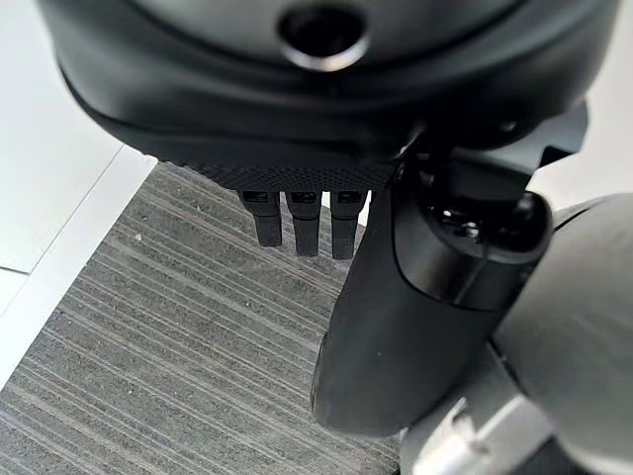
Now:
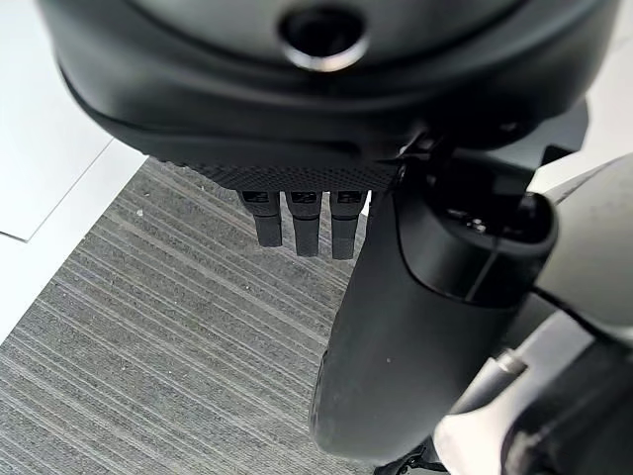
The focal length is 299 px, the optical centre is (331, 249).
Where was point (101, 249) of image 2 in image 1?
[102, 275]
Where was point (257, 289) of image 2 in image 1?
[257, 305]
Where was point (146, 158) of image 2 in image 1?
[143, 181]
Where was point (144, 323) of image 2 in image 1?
[148, 345]
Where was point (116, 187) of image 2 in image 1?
[114, 214]
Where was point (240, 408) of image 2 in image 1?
[247, 425]
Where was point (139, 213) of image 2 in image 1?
[138, 237]
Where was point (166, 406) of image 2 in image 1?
[174, 427]
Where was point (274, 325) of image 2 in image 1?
[276, 340]
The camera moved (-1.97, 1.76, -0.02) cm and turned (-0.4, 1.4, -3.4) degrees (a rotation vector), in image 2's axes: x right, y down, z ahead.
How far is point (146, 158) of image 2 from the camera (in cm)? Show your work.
In image 1: (143, 181)
Lens distortion: small
Corrected for the turn = (143, 181) rotated by (0.4, -1.4, 3.4) degrees = (137, 166)
Parallax in x = 137 - 146 = -9 px, too small to triangulate
Depth ≈ 57.4 cm
